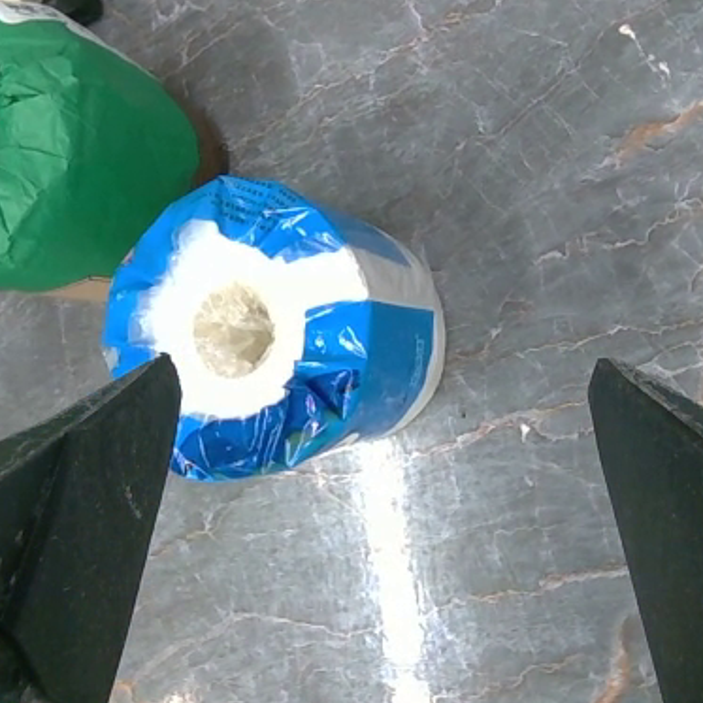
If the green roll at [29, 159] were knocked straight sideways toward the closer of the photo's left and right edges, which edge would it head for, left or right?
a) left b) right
a
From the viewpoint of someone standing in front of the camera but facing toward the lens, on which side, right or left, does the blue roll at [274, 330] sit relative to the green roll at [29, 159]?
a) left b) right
a
